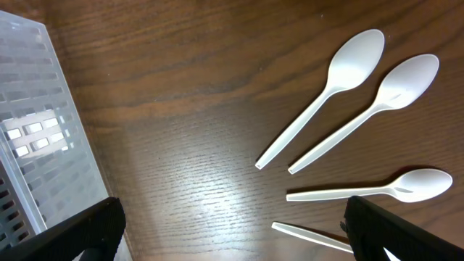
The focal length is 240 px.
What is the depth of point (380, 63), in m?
0.212
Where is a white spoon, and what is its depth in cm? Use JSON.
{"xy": [355, 60], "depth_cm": 21.0}
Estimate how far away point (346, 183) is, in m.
0.245
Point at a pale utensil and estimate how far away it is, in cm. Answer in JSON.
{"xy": [421, 184], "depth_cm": 23.7}
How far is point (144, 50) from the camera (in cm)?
22.3
